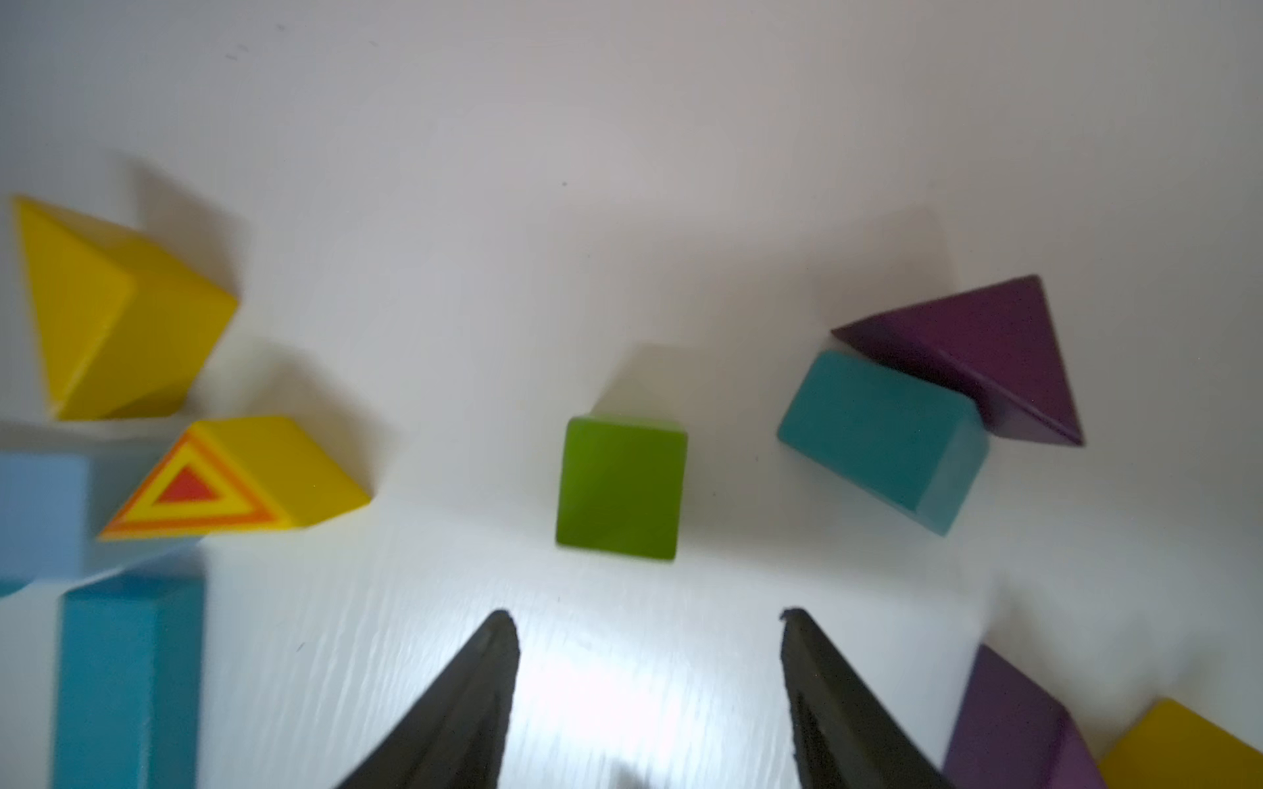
the matte green cube observed depth: 10.7 centimeters
the matte green cube width, estimated: 3.0 centimeters
